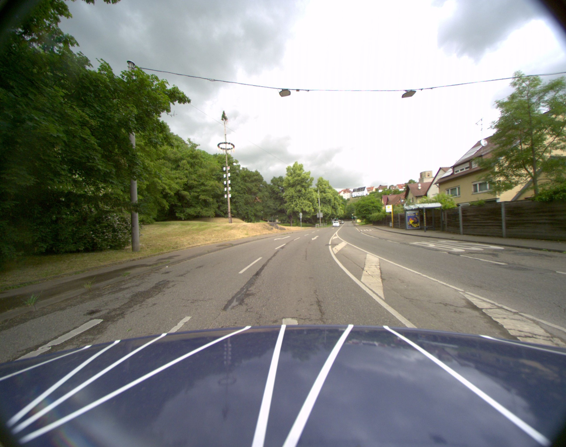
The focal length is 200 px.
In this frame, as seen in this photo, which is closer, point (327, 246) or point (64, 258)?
point (64, 258)

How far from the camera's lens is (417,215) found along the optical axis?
73.1ft

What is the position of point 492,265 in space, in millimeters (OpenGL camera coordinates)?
(7335, -1402, -6983)

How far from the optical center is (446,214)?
56.6ft

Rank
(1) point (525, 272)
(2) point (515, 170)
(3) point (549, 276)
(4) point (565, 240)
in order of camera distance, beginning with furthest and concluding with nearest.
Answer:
1. (2) point (515, 170)
2. (4) point (565, 240)
3. (1) point (525, 272)
4. (3) point (549, 276)

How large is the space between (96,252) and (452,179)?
3791 centimetres

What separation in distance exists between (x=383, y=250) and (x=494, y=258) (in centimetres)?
419

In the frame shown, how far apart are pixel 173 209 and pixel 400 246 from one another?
47.2 m

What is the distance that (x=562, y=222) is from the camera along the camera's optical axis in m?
8.83

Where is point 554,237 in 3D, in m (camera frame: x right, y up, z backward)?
(12.39, -0.52, -9.11)

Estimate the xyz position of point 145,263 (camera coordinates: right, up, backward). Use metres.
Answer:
(-6.07, -1.65, -8.70)

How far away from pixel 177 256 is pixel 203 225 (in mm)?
18321

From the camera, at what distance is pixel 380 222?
40670 millimetres

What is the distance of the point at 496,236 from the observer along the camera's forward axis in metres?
11.8

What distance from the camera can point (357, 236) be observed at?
21.2m

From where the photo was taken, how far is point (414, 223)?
22.4m

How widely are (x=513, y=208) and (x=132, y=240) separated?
20.2 meters

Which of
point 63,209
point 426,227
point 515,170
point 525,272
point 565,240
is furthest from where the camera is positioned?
point 426,227

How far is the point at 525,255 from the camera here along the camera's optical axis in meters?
7.88

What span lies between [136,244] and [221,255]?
4182 millimetres

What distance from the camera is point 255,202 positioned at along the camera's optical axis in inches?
2433

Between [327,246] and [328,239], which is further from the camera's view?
[328,239]
